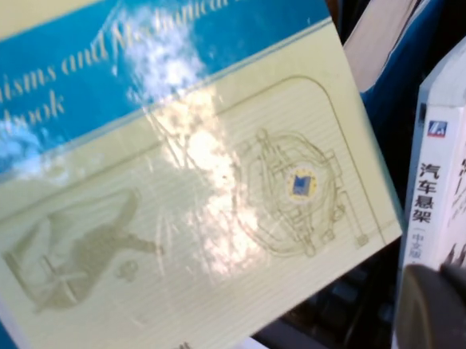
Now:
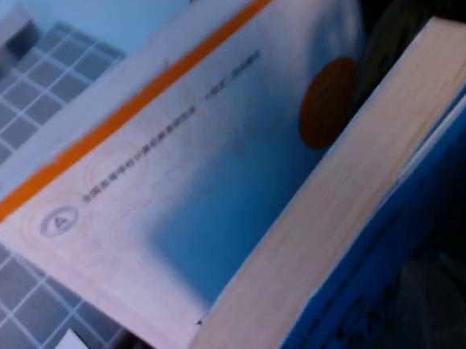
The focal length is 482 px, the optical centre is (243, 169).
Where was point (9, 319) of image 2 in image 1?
out of view
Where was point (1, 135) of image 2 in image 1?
out of view
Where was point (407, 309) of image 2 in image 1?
on the gripper
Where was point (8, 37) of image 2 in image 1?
out of view
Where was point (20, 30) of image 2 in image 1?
out of view
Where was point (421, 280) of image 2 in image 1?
on the gripper
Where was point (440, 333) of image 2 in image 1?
on the gripper
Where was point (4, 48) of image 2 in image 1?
out of view
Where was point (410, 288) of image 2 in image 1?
on the gripper
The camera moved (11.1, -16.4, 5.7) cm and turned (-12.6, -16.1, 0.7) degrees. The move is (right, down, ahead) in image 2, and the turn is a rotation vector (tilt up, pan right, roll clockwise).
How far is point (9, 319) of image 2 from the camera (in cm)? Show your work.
In image 1: out of view, so can't triangulate
Depth by eye ~ 44.0 cm
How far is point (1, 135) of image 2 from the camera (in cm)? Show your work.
In image 1: out of view, so can't triangulate
Depth by eye ~ 55.9 cm
